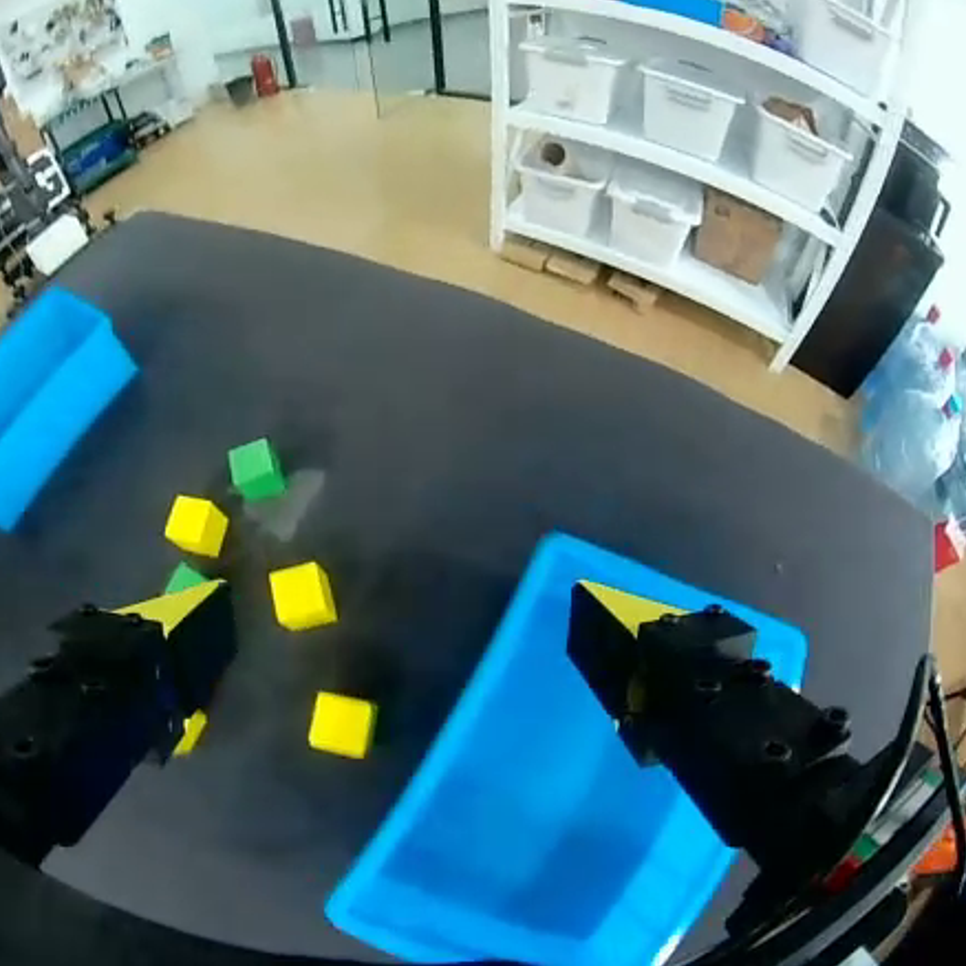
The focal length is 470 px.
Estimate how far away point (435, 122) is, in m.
2.38
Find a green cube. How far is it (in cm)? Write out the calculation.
Pixel: (256, 466)
Opposite edges: (246, 443), (265, 500)
Size in pixels = √((265 - 246)² + (500 - 443)²) = 60 px
Actual size ≈ 4.2 cm
Depth = focal length × actual size / size in pixels = 470 × 4.2 / 60 = 32.9 cm
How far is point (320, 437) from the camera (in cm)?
34.5
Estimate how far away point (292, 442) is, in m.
0.34
